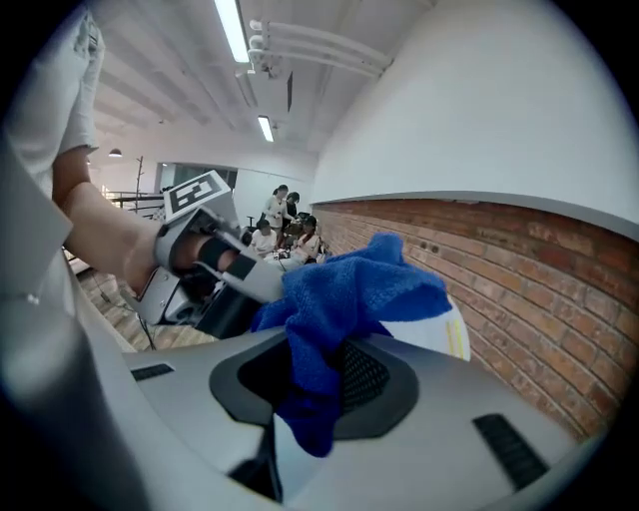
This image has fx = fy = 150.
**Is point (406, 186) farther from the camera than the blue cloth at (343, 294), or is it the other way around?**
Point (406, 186)

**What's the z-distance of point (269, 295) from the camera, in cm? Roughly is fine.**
11 centimetres

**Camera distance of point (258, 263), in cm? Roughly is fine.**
11 centimetres

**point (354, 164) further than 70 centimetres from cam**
Yes

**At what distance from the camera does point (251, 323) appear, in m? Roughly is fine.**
0.13 metres

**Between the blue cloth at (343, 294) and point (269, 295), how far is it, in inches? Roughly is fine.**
2 inches

